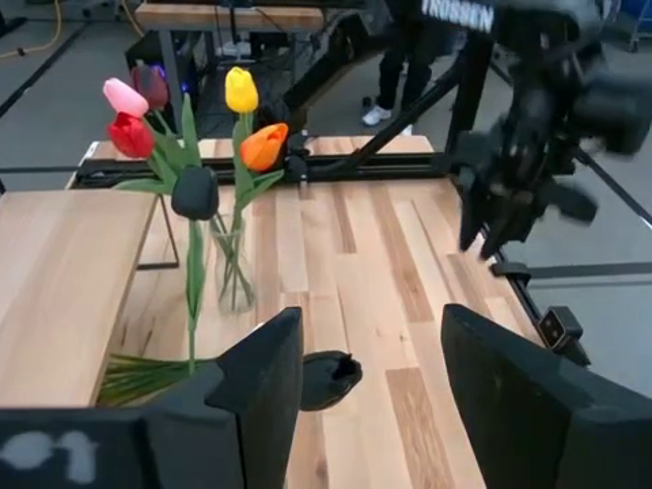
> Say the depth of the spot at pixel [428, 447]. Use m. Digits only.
0.503
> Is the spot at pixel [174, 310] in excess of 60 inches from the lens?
No
